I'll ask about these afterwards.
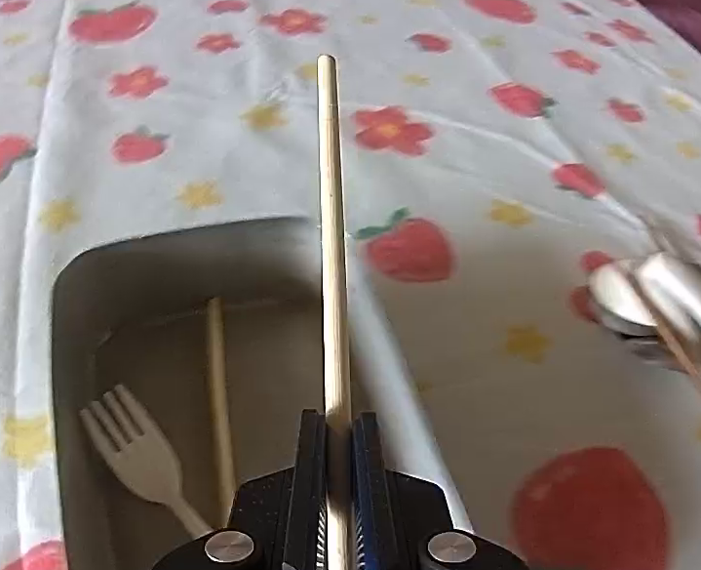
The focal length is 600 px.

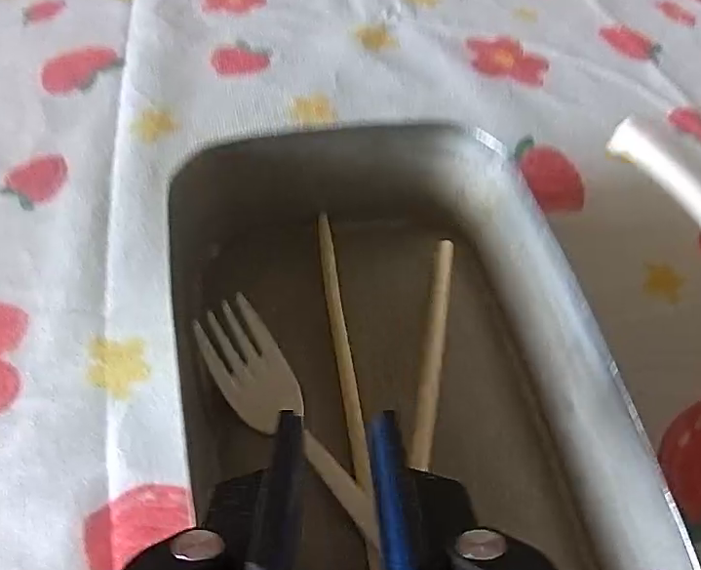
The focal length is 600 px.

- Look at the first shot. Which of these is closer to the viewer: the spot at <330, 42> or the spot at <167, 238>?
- the spot at <167, 238>
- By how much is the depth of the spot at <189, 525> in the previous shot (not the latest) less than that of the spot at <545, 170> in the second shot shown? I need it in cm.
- 8.5 centimetres
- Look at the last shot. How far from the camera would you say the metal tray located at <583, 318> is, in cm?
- around 17.2 centimetres
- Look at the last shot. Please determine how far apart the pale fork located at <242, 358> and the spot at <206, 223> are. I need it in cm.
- around 5.1 centimetres
